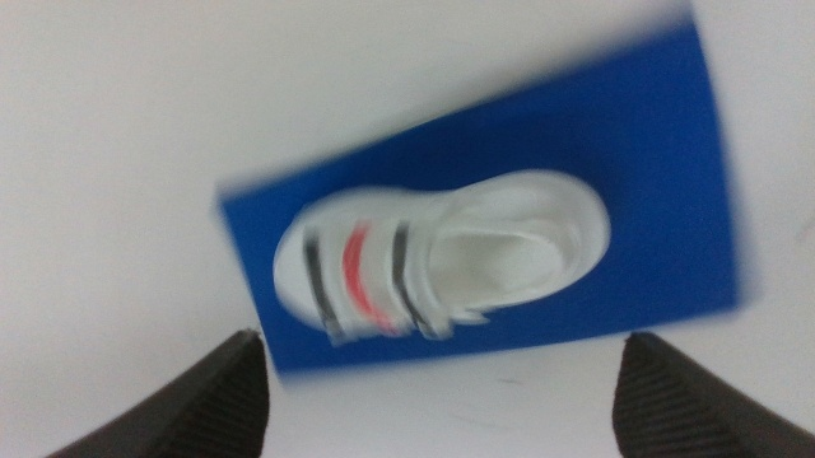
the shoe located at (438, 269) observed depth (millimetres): 211
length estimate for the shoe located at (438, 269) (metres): 0.135
